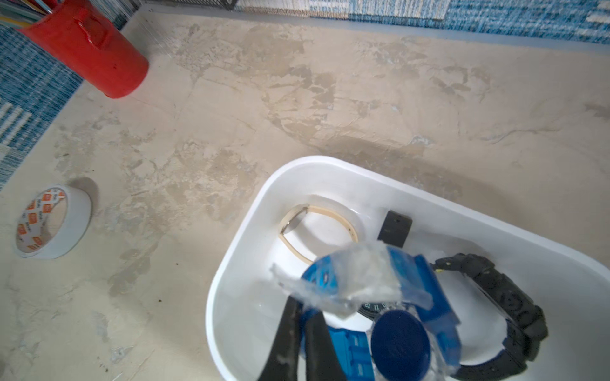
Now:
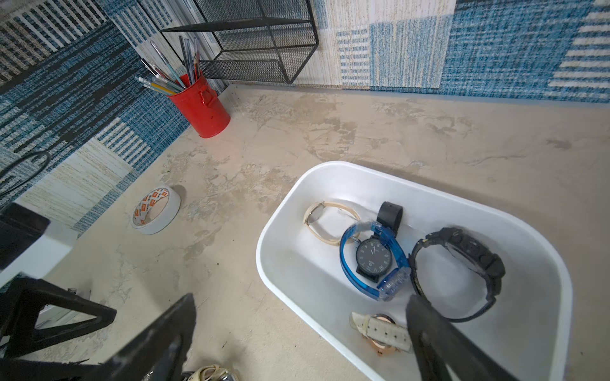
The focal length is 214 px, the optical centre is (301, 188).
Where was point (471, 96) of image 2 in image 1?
[483, 32]
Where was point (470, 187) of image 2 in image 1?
[490, 176]
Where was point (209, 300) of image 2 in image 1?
[155, 355]
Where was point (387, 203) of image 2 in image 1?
[393, 215]
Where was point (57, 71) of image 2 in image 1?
out of view
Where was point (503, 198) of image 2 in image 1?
[530, 193]
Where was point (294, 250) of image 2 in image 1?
[265, 279]
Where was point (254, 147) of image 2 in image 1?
[191, 114]
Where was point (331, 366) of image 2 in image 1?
out of view
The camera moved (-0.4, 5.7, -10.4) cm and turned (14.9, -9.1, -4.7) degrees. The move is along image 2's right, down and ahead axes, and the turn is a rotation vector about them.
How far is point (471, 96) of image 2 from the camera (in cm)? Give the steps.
Match in image 1: (483, 32)
Lens distortion: small, but non-square pixels can throw off triangulation
Depth: about 38.5 cm
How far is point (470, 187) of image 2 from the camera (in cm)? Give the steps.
Match in image 1: (490, 176)
Lens distortion: small
Without the rotation = (490, 176) rotated by (-14.9, 9.1, 4.7) degrees = (567, 256)
Shift in x = 567 - 470 = 97 px
Pixels from centre = 567 - 301 = 266 px
Depth = (focal length * move right - pixels from centre * move ahead) / shift = (214 * (-0.4) - 266 * (-10.4)) / 97 = (-85.6 - (-2766.4)) / 97 = 2680.8 / 97 = 27.6 cm
